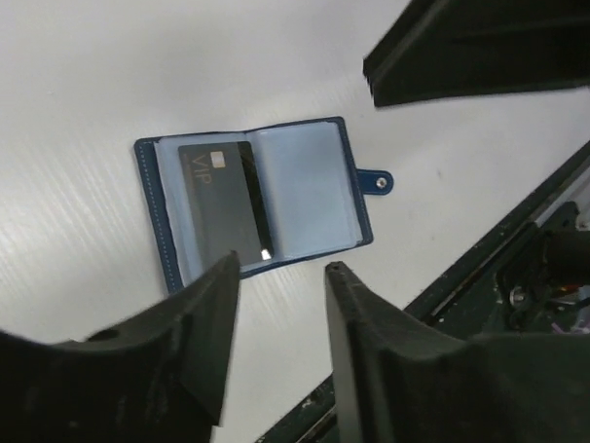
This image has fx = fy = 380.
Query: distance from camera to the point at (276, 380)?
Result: 27.4 cm
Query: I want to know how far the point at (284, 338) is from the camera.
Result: 28.1 cm
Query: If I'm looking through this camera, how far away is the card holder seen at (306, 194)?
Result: 28.7 cm
